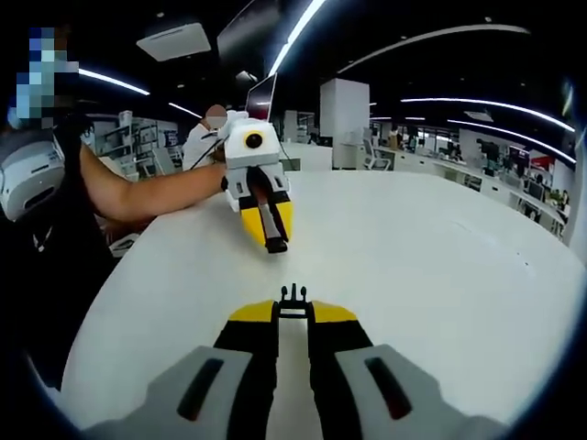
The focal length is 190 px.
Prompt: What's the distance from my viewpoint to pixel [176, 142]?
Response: 5187 mm

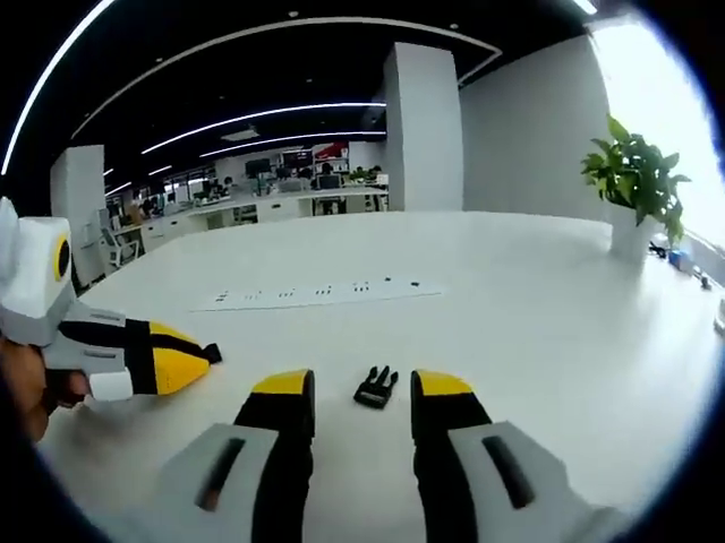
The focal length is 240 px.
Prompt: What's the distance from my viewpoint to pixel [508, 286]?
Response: 247 mm

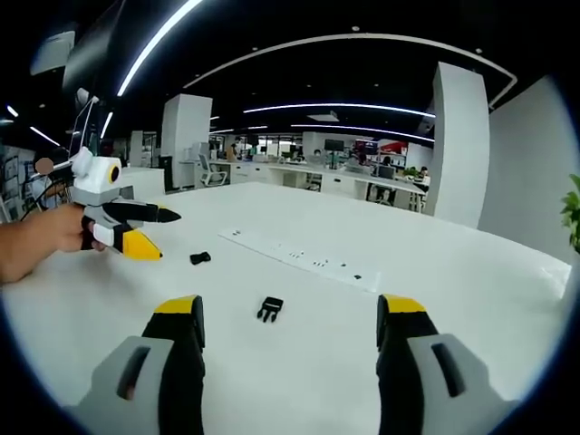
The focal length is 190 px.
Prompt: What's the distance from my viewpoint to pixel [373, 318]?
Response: 165 mm

